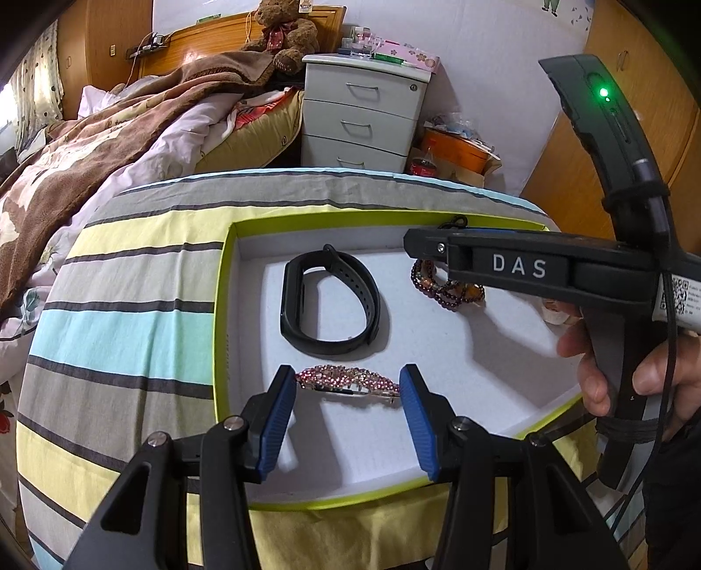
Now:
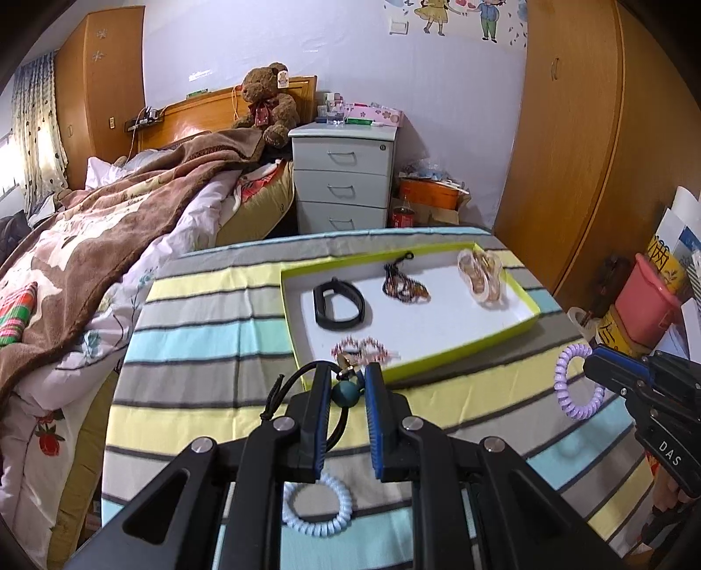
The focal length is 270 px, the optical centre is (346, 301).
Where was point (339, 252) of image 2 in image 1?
[345, 199]
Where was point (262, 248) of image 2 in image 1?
[228, 182]
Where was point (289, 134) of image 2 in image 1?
[304, 59]
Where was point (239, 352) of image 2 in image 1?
[148, 371]
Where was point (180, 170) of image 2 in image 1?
[171, 93]
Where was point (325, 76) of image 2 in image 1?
[355, 10]
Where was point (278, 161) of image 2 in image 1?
[287, 89]
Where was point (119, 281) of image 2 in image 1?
[67, 223]
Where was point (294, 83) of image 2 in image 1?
[318, 12]
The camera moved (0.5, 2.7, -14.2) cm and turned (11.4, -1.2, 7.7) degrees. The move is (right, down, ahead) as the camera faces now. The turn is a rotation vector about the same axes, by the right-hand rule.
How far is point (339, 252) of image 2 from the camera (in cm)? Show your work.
Same point in image 1: (345, 199)
Lens distortion: small
With the camera's turn undone = (345, 199) rotated by (-11.4, 1.2, -7.7) degrees = (341, 257)
Shift in y = 257 − 252 = 5 px, too small to triangulate
Depth by eye ≈ 38.2 cm
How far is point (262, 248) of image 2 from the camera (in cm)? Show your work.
Same point in image 1: (228, 182)
Lens distortion: too large to triangulate
Depth by eye ≈ 38.4 cm
